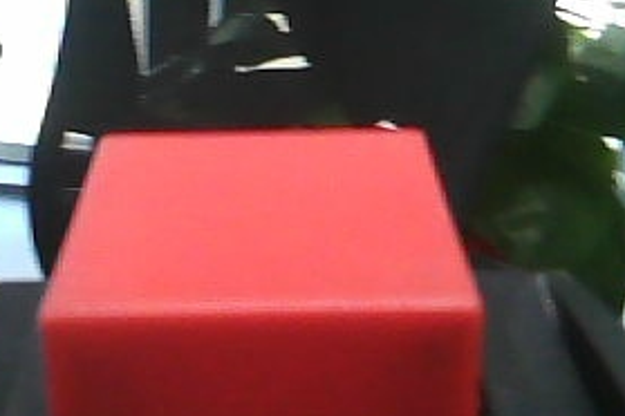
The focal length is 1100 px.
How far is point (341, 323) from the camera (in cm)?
9.1
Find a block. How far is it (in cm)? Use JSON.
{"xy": [258, 399], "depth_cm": 8.8}
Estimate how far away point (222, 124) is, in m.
1.027
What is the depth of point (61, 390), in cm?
8.8
